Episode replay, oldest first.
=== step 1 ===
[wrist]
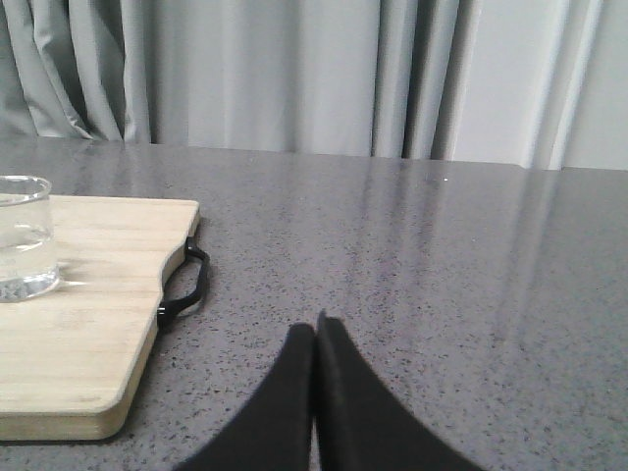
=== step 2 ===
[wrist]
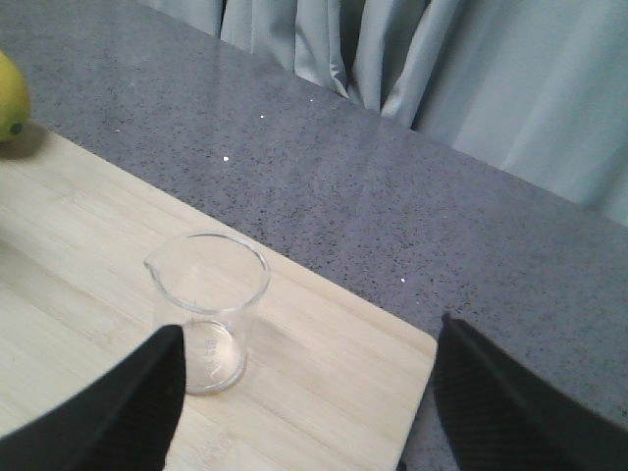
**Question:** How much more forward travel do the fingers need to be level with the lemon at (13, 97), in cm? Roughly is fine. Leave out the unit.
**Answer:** 22

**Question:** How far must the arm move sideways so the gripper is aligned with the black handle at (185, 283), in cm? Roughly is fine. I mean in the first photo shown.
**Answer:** 9 left

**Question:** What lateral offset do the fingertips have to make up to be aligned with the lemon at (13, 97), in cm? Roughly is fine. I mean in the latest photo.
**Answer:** 19 left

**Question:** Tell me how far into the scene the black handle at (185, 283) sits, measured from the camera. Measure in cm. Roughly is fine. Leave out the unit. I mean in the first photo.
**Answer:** 35

